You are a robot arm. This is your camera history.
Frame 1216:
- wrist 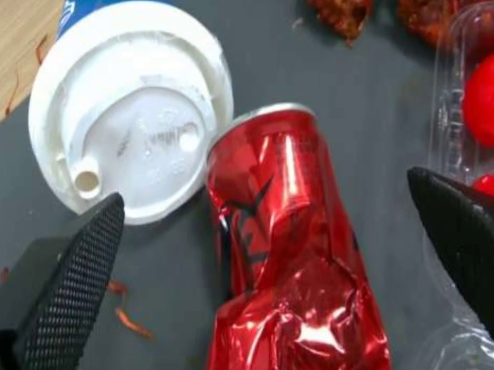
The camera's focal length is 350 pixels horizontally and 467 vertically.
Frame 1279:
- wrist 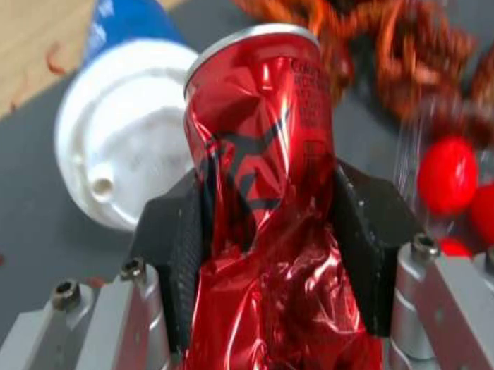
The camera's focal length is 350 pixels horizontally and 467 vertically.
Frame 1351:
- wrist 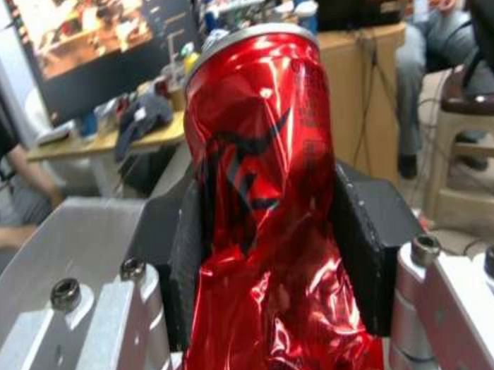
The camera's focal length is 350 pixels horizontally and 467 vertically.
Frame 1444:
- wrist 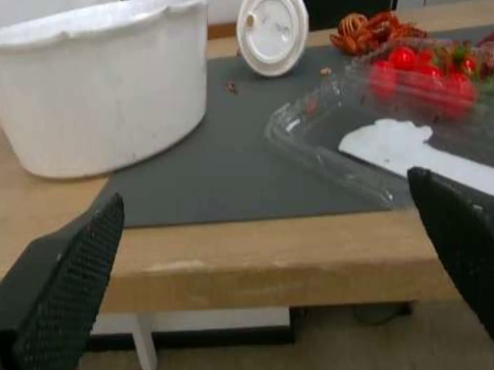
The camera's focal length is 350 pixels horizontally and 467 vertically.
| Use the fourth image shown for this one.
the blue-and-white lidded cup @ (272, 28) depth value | 0.411 m. |
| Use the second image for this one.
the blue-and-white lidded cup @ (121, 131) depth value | 0.161 m. |
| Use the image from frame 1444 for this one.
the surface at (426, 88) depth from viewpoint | 0.278 m. |
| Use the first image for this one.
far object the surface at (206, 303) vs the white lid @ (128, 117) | The surface at (206, 303). |
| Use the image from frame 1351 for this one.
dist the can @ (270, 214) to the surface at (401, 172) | 1.753 m. |
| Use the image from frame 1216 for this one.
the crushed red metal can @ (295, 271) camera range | 0.136 m. |
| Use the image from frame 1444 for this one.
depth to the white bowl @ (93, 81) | 0.240 m. |
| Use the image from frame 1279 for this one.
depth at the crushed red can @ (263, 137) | 0.108 m. |
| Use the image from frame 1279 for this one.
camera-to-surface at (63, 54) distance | 0.299 m. |
